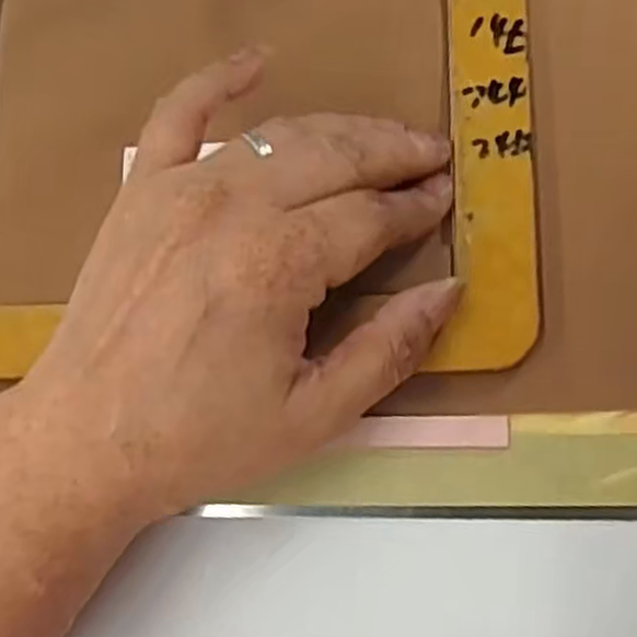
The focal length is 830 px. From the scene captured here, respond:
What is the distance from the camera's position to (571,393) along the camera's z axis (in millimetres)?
256

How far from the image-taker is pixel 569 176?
276mm

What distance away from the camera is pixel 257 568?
26.1cm

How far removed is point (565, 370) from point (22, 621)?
173 mm

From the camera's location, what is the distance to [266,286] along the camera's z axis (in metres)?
0.210

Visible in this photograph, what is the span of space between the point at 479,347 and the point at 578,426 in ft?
0.126

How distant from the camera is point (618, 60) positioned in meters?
0.282

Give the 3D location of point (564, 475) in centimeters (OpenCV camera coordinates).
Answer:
(7.5, 4.8, 25.0)

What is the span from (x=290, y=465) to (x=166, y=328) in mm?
54

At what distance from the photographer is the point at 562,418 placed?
0.254 metres

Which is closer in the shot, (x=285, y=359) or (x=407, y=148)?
(x=285, y=359)

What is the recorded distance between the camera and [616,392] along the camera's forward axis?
0.255m

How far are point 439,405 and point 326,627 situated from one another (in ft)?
0.267

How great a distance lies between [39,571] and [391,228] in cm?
13.3

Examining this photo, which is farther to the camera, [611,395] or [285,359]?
[611,395]

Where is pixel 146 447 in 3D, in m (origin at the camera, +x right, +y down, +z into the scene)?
(-0.045, 0.034, 0.216)

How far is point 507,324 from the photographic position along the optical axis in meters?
0.258

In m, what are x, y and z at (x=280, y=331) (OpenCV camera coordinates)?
(-0.010, 0.004, 0.217)

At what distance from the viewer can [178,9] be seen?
1.007 ft

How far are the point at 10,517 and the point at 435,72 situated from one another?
19.5 cm
